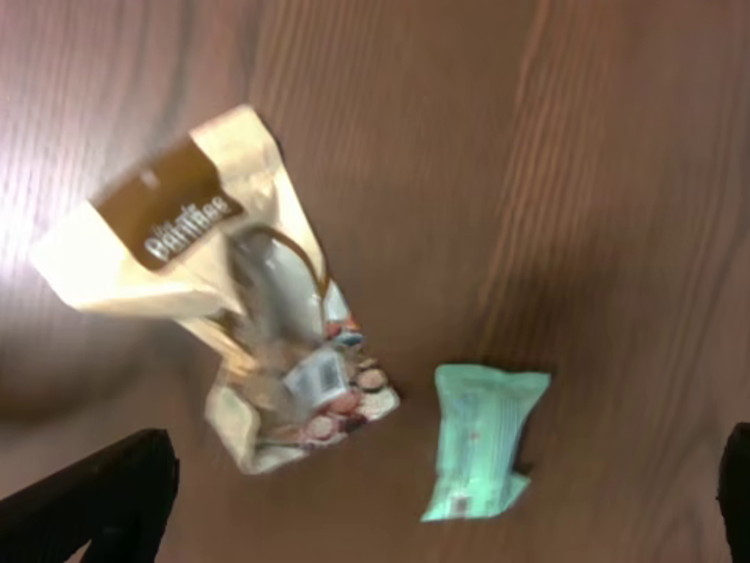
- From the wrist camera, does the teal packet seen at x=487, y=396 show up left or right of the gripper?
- Right.
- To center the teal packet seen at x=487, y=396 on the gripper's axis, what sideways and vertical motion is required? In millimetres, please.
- Right 51 millimetres, then down 166 millimetres.
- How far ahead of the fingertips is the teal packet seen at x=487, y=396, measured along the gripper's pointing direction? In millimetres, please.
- Around 224 millimetres.
